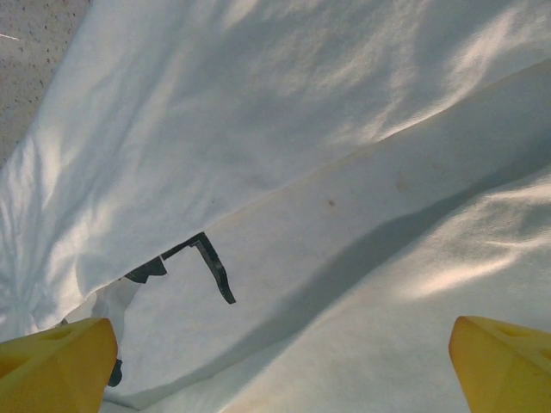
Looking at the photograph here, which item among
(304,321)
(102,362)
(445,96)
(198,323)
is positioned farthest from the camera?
(198,323)

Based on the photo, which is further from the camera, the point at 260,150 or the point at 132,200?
the point at 132,200

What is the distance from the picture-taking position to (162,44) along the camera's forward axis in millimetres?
177

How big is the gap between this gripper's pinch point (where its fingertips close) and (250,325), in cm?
10.1

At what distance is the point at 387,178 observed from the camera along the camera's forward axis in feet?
0.43

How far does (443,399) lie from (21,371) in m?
0.15

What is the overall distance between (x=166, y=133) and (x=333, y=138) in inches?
3.93

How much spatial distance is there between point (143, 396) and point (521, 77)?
31.2 cm

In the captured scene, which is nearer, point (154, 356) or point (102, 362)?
point (102, 362)

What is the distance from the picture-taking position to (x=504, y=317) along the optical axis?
0.12 metres

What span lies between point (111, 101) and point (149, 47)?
48mm

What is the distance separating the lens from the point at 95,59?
0.21 m

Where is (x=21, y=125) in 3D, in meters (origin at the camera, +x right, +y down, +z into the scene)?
(-0.212, -0.070, 0.276)

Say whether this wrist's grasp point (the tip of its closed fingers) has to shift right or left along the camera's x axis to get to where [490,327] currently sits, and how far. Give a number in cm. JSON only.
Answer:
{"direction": "right", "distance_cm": 5.0}

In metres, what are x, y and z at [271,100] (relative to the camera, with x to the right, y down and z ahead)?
(-0.002, -0.049, 0.150)

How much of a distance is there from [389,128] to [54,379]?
4.94 inches

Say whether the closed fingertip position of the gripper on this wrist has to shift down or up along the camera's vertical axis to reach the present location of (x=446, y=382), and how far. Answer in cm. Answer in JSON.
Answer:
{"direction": "down", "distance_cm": 3.6}

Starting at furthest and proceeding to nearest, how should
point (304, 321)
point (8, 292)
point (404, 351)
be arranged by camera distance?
point (8, 292) → point (304, 321) → point (404, 351)

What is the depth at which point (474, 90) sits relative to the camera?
111 mm

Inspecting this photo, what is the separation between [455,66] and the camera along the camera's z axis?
0.11 m

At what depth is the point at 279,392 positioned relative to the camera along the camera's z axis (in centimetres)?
18.8

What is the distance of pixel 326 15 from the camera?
0.13 meters

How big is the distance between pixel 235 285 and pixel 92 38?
0.17 metres

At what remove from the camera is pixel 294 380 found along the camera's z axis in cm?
18.0

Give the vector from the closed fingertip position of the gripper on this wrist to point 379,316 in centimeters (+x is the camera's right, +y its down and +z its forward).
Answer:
(4.3, 1.2, 5.3)

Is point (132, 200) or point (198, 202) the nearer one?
point (198, 202)

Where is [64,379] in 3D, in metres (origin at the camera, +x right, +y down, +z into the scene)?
(-0.047, 0.037, 0.074)
